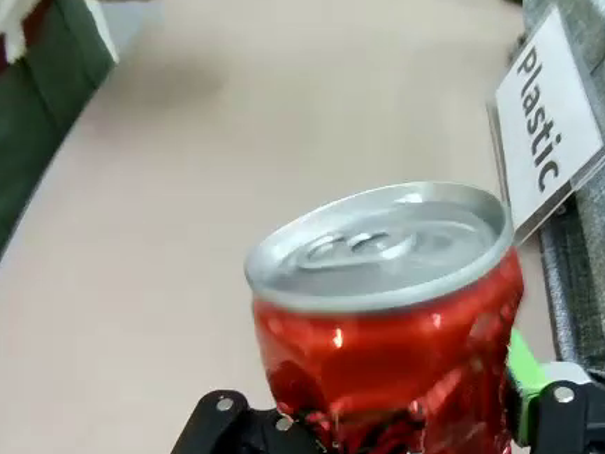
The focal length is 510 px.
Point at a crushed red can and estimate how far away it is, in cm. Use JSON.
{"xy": [389, 291], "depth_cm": 9.9}
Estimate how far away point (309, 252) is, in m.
0.120
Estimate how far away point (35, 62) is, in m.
0.282
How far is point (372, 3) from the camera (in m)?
0.409
